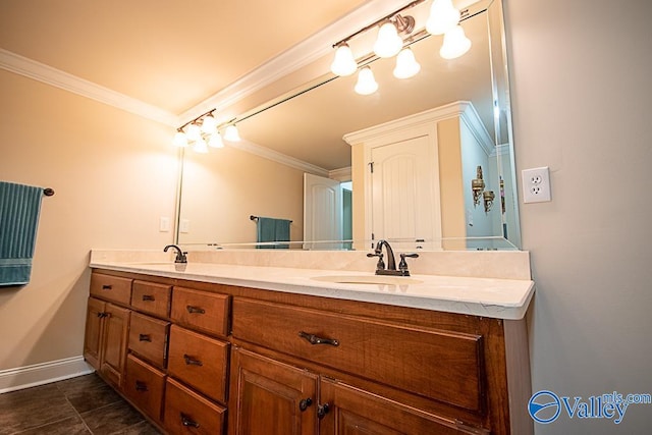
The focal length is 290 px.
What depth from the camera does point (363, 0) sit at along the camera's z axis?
142 cm

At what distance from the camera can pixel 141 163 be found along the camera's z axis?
7.91 ft

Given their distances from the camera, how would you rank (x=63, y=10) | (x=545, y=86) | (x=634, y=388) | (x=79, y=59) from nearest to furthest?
1. (x=634, y=388)
2. (x=545, y=86)
3. (x=63, y=10)
4. (x=79, y=59)

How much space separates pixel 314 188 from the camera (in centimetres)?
180

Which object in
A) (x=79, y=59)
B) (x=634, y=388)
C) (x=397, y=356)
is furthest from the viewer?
(x=79, y=59)

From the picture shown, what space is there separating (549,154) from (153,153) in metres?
2.72

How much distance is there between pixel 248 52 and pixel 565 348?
6.83ft

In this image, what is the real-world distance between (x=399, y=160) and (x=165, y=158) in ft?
6.97

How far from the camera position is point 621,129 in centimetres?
86

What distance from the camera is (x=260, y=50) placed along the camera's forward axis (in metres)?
1.78

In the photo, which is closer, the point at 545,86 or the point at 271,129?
the point at 545,86

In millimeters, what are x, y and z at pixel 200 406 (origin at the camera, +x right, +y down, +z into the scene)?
(-470, 708, 1081)

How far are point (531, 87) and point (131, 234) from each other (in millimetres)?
2706

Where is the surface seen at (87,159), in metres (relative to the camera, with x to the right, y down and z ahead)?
(-1.76, -0.43, 2.14)

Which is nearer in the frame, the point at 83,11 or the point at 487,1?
the point at 487,1

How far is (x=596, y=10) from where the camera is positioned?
934 millimetres

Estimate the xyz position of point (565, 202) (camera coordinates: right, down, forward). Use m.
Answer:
(0.77, -0.05, 0.93)

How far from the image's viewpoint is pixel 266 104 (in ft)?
6.63

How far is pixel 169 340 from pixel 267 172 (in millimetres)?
1223

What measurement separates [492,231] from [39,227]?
8.78 feet

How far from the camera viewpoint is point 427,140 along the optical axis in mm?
1371

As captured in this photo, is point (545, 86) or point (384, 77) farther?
point (384, 77)

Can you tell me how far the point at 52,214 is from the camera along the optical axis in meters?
1.97
